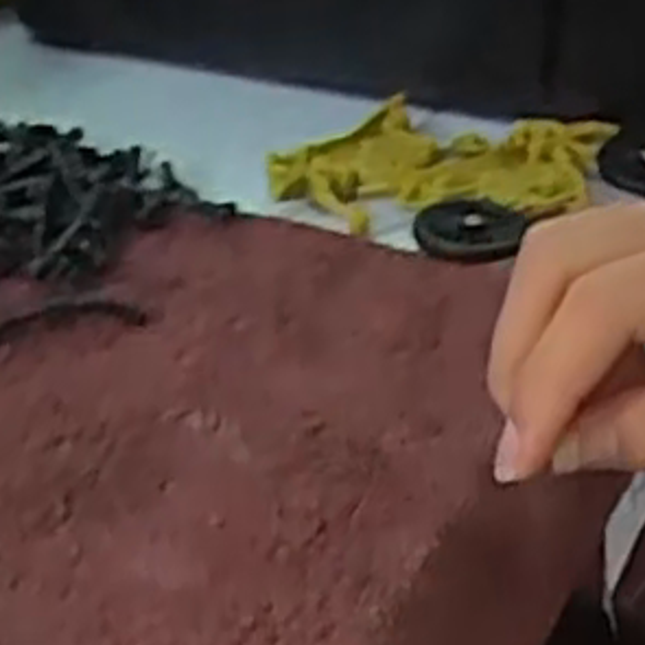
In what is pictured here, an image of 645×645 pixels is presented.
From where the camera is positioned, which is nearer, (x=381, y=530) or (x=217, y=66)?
(x=381, y=530)

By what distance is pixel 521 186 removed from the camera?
48.4 cm

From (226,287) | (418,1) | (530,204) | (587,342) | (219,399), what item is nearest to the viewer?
(587,342)

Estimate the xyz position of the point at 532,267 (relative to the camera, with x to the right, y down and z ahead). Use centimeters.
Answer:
(4.8, -1.2, 32.3)

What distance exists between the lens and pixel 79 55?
0.626m

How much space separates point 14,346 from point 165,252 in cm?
6.5

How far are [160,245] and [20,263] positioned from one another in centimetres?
4.3

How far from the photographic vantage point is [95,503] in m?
0.351

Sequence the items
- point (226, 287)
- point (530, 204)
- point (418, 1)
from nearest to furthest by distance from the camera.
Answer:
point (226, 287) → point (530, 204) → point (418, 1)

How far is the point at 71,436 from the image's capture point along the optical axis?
14.93 inches

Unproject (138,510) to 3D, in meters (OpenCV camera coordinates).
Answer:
(-0.043, 0.045, 0.349)

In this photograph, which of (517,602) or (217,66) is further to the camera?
(217,66)

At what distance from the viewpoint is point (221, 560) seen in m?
0.330

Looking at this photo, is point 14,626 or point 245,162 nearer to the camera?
point 14,626

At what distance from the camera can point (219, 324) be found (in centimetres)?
41.8

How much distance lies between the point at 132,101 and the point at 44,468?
27.9 centimetres

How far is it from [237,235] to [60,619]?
6.81 inches

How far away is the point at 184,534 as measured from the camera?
33.9 cm

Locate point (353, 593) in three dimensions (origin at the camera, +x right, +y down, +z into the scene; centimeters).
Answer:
(0.7, 6.0, 32.3)

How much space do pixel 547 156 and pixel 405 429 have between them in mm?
165

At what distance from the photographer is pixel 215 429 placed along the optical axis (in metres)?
0.376

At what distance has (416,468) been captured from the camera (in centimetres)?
36.0

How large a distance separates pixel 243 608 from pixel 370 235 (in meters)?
0.181
